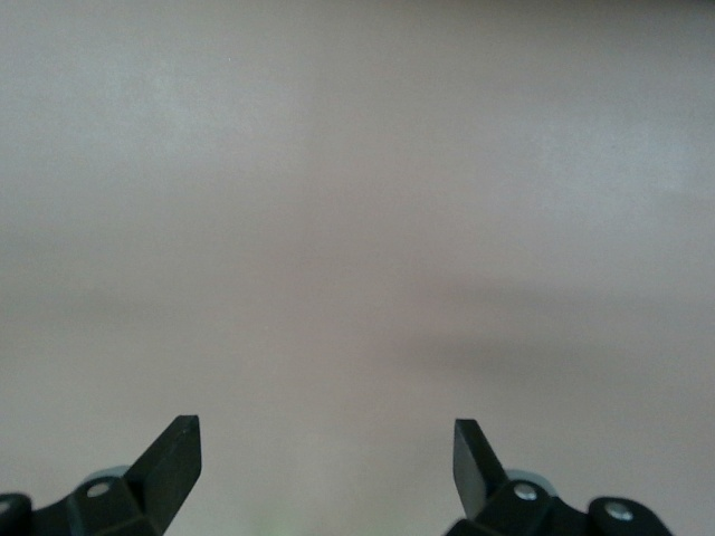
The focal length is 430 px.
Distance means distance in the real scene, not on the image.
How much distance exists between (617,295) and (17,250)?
0.809 meters

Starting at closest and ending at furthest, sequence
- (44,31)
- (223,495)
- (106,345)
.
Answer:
(44,31)
(106,345)
(223,495)

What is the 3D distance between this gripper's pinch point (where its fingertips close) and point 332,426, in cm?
49.2

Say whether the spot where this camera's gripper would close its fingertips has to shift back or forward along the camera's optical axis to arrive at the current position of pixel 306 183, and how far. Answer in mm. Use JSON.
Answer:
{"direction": "forward", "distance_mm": 391}

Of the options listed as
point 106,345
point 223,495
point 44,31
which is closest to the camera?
point 44,31

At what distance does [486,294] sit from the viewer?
589mm

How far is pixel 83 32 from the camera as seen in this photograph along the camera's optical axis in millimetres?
511

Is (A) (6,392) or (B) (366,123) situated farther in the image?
(A) (6,392)

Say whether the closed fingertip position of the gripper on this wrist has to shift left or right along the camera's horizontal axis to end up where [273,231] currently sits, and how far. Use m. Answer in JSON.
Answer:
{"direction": "left", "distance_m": 0.103}

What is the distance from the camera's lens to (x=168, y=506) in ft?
0.411

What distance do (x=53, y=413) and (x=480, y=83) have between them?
74.0 centimetres

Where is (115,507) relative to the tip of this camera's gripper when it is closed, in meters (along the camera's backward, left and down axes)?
(0.063, 0.047, -0.004)

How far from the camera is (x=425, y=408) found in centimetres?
62.3

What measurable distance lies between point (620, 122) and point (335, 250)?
39.8 centimetres

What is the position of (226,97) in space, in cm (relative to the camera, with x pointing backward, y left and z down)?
(-53.0, 16.5, -21.2)

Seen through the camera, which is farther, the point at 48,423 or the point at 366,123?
the point at 48,423

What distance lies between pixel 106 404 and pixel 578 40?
31.18 inches

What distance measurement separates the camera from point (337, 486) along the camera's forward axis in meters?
0.648

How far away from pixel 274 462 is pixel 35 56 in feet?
2.019

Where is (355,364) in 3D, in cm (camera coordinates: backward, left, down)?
(-60.7, 0.6, 13.3)

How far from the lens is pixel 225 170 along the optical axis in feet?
1.802

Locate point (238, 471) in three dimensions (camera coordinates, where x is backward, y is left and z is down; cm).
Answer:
(-64.0, 18.1, 30.1)

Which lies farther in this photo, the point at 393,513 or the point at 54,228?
the point at 393,513

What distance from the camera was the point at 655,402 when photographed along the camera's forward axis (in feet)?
2.062

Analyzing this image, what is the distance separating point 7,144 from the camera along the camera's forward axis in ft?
1.760

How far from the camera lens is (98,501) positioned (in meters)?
0.101

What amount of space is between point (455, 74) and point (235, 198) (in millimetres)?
316
